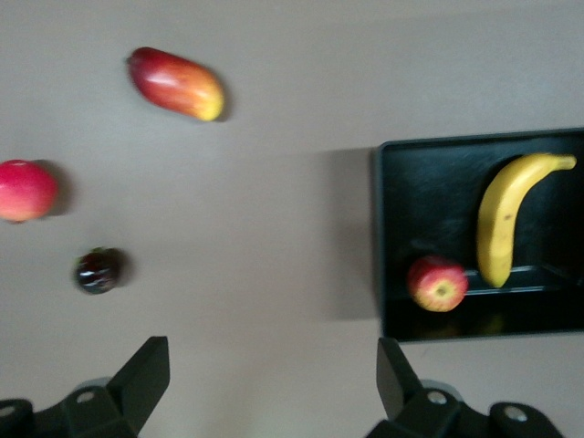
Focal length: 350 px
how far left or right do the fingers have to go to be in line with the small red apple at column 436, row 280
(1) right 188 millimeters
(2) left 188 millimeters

1

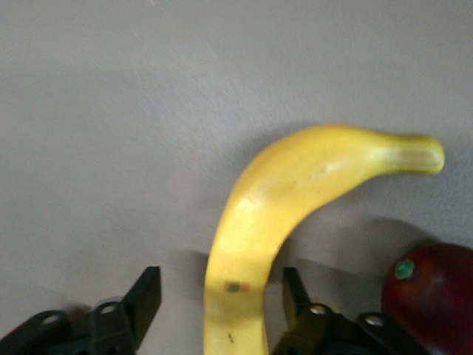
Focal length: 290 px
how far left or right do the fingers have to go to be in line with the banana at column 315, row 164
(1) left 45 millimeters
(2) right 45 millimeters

2

